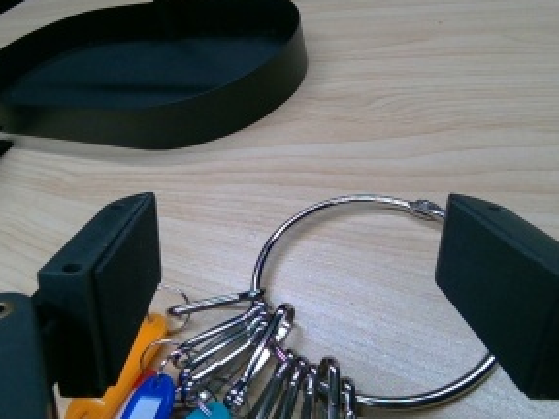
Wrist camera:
Q: quick check: pixel 319,311 or pixel 78,150 closer to cam?
A: Pixel 319,311.
Q: How far is pixel 466,340 from where the picture was taken, in centimetres?
A: 13.3 cm.
Q: what depth is pixel 78,101 at
(Unit: centimetres)
A: 32.6 cm.
Q: closer to camera: pixel 28,4 or pixel 88,117?
A: Pixel 88,117.
Q: What is the depth value of pixel 266,4, in centimetres?
A: 31.0 cm.
